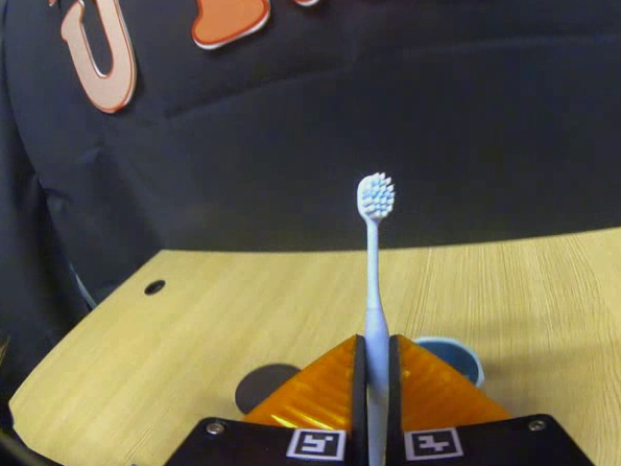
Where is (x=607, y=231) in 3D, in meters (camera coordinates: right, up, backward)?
(0.383, -0.012, -0.310)

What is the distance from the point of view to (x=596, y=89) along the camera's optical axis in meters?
0.214

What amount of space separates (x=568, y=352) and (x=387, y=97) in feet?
1.149

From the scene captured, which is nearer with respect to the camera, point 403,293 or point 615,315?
point 615,315

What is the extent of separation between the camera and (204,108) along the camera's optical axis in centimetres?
41.8

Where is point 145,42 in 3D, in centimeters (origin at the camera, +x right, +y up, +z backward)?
(-25.8, 29.5, -36.9)

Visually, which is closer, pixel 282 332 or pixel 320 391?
pixel 320 391

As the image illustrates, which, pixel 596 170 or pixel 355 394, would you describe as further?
pixel 596 170

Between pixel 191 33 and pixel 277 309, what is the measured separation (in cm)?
43.1

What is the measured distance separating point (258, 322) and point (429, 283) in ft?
0.776

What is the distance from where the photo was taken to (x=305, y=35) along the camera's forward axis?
0.297 m

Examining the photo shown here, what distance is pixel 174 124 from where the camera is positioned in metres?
0.461

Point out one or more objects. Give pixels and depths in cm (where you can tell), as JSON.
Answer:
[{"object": "desktop", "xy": [590, 335], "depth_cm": 22.6}, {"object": "coaster", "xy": [263, 385], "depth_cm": 34.9}, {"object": "toothbrush", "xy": [373, 262]}, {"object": "black booth wall", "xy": [431, 125], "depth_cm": 32.3}]

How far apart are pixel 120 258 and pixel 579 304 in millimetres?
890

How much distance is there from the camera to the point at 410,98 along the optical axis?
31.0 cm

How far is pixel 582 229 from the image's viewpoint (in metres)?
0.330

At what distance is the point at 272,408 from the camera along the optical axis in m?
0.094

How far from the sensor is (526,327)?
0.275 metres
